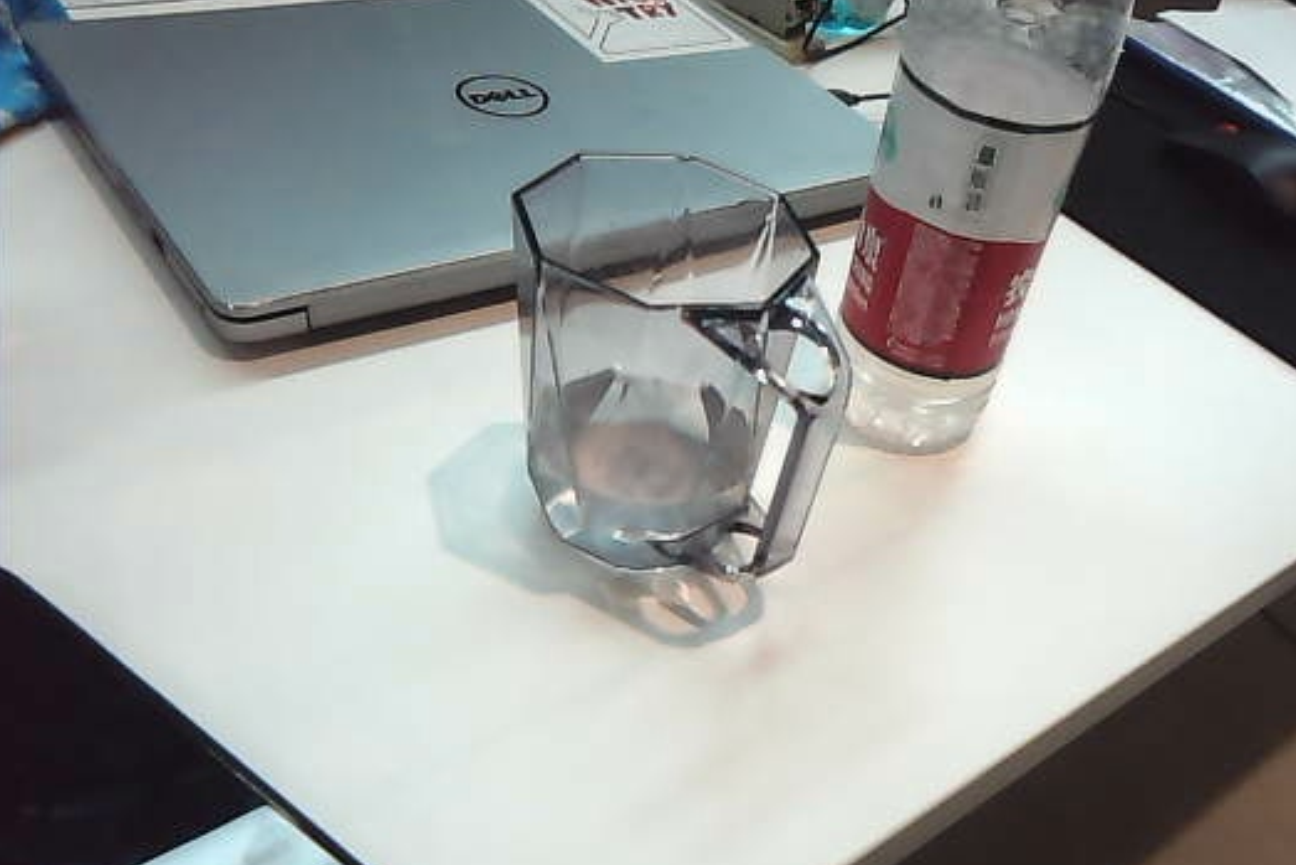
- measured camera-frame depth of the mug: 28.4 cm
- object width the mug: 9.0 cm
